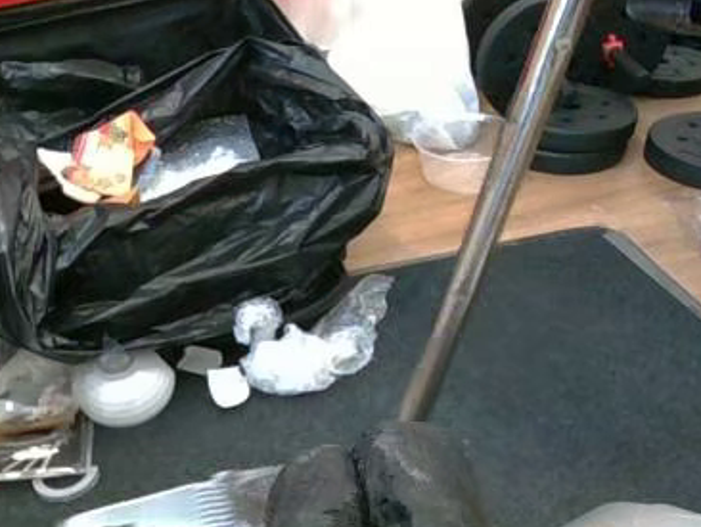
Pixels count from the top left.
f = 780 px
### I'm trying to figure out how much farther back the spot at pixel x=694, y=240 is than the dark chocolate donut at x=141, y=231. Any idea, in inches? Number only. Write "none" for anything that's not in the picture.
none

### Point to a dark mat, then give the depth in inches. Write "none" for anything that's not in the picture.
x=615, y=393, 32.9 in

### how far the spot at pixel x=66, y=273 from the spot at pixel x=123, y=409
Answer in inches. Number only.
5.9

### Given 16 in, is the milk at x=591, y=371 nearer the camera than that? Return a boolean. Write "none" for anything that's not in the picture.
none

